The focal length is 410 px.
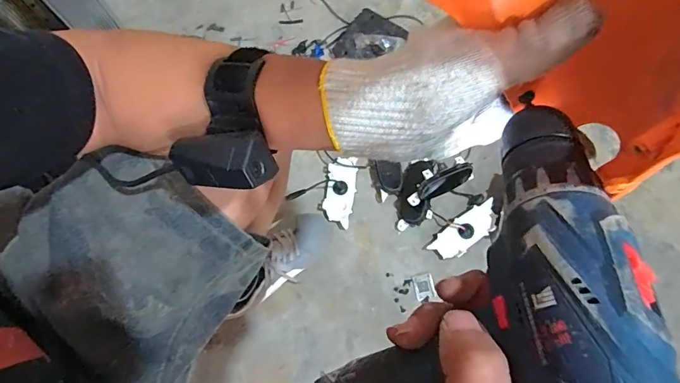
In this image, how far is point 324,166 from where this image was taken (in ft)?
2.700

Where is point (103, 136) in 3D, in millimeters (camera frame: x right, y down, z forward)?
(-179, -42, 309)

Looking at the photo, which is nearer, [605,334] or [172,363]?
[605,334]

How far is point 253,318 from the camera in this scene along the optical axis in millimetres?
757

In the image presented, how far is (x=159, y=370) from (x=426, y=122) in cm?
35.2

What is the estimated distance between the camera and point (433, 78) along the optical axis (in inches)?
8.42

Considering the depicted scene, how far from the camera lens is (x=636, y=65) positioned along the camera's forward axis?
0.220 meters

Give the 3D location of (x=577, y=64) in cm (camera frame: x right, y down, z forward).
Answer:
(13.5, -7.2, 23.3)

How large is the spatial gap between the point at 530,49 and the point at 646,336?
14.0 centimetres

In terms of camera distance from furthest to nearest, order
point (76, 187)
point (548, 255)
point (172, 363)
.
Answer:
point (172, 363), point (76, 187), point (548, 255)

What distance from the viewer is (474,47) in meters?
0.208

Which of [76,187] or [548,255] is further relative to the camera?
[76,187]

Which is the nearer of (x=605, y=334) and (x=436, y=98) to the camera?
(x=605, y=334)

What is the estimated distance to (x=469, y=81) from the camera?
0.209 meters

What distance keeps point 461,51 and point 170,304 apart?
34.6cm

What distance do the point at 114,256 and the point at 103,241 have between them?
1.6 cm

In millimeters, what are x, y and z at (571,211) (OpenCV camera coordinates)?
(96, 8, 169)

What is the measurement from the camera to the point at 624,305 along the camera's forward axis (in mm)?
142

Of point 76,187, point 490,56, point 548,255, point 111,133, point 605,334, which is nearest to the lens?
point 605,334

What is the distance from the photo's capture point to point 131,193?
347 mm

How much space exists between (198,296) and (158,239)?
0.302 ft

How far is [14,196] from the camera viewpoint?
0.365m

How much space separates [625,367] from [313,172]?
722mm
